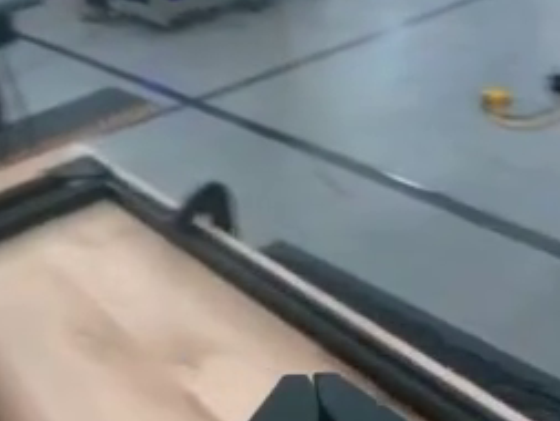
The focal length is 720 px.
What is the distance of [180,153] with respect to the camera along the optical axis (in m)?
2.951

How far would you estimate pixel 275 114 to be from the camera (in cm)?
320.1

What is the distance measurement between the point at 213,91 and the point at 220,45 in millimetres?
731

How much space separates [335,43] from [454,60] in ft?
2.345

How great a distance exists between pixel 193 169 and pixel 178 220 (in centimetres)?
218.0

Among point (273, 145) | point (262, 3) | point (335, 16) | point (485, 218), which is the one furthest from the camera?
point (262, 3)

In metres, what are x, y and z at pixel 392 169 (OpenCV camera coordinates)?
(0.402, -0.143, 2.643)

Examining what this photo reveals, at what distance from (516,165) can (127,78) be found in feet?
7.016

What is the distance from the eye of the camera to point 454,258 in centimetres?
211.0

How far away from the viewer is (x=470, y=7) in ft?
13.783

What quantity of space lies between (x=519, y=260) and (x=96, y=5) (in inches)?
146.95

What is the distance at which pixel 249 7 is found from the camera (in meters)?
4.751

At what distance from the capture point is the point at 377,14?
433.1cm

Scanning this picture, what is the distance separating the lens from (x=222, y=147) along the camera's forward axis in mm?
2950

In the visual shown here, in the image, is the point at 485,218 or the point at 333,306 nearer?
the point at 333,306

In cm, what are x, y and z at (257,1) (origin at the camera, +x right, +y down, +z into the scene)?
(-15.4, -134.3, 477.0)

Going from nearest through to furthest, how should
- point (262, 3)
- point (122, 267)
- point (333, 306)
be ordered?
point (333, 306)
point (122, 267)
point (262, 3)

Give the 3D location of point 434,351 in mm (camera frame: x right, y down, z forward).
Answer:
(193, 177, 902)

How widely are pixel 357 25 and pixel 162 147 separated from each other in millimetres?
1661

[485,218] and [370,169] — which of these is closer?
[485,218]

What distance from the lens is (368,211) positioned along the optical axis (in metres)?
2.390

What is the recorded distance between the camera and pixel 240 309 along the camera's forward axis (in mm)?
562

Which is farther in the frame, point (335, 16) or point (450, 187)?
point (335, 16)
